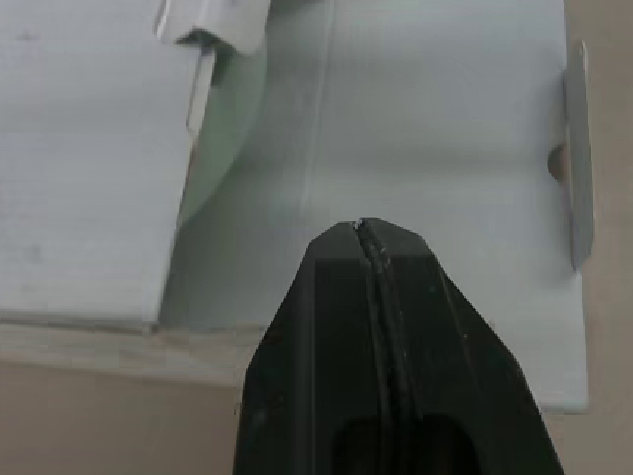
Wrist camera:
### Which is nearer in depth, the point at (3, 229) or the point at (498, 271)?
the point at (3, 229)

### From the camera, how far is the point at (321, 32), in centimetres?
21.6 centimeters

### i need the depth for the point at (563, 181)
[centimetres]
17.4 centimeters

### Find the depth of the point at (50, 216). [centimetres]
10.1 centimeters

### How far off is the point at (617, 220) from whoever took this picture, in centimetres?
16.7 centimeters

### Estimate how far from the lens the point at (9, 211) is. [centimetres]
10.4 centimeters

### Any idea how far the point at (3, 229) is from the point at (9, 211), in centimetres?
0.3 centimeters

